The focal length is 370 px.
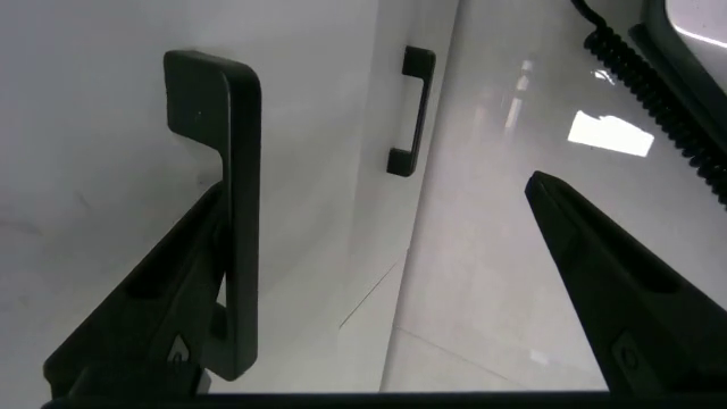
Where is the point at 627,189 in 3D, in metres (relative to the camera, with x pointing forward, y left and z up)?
(0.406, -0.293, 0.024)

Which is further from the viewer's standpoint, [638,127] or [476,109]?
[476,109]

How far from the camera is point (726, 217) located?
386 mm

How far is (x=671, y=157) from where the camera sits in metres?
0.38

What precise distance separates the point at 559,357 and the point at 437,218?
0.26 metres

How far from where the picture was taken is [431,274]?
543mm

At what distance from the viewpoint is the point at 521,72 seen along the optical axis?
0.41 metres

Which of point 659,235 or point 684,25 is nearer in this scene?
point 684,25

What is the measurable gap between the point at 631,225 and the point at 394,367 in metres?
0.42

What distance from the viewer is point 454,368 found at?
587mm

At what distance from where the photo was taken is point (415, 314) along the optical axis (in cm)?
57.8

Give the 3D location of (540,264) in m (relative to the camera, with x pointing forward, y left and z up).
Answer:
(0.476, -0.230, -0.069)

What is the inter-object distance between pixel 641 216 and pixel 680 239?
0.05 meters

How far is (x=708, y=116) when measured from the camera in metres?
0.22

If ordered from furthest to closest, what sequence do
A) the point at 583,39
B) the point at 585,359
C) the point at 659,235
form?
the point at 585,359
the point at 659,235
the point at 583,39

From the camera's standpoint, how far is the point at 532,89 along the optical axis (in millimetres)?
410

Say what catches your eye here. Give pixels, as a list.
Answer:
- drawer handle (233,205)

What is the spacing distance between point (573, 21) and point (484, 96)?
0.11 meters
